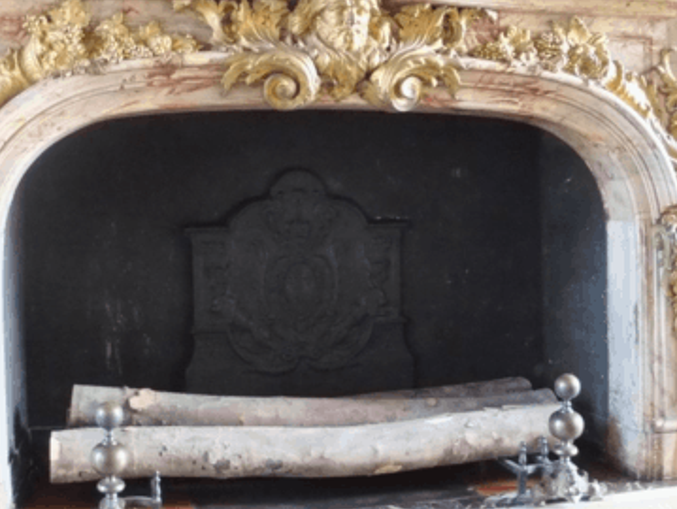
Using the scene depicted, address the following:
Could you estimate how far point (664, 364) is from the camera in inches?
153

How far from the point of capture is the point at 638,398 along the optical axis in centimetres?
392

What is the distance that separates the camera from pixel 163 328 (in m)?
4.43

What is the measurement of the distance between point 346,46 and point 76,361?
77.2 inches

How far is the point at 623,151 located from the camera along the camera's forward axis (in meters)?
3.85

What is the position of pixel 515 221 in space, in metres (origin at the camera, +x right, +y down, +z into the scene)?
(0.87, -0.16, 4.76)

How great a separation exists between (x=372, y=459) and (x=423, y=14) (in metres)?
1.68

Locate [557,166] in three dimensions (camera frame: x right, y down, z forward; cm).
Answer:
(102, -41, 454)

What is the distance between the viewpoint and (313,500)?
12.6 ft

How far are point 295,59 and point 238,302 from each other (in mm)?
1408

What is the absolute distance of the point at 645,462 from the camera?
3.93 meters

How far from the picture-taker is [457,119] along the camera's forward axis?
4.68m

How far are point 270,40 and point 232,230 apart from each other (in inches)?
48.1

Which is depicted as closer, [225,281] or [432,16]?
[432,16]

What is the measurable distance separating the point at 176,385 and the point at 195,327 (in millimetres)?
290

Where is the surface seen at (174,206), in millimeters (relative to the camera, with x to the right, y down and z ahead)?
(-753, -221, 4426)

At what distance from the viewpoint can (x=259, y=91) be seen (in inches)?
137

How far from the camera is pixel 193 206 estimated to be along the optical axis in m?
4.44

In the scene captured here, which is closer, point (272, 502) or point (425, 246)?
point (272, 502)

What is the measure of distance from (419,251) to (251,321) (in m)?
0.88

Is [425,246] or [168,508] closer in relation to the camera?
[168,508]
